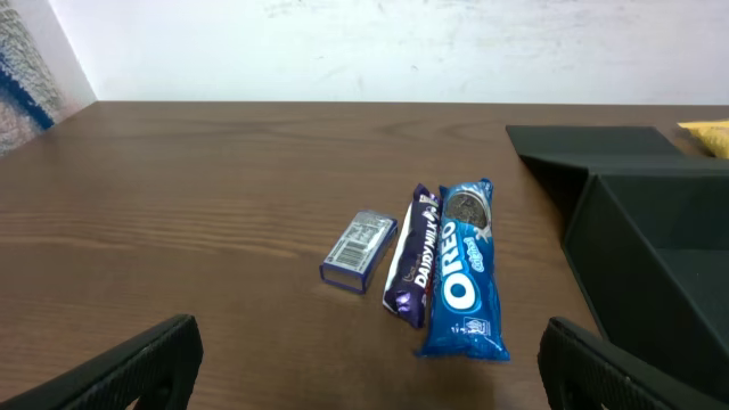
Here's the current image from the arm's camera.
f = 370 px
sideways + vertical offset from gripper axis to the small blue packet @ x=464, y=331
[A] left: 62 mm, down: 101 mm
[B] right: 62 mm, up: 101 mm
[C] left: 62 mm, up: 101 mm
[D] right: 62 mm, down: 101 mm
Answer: [D]
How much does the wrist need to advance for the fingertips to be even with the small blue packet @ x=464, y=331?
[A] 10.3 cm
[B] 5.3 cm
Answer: [A]
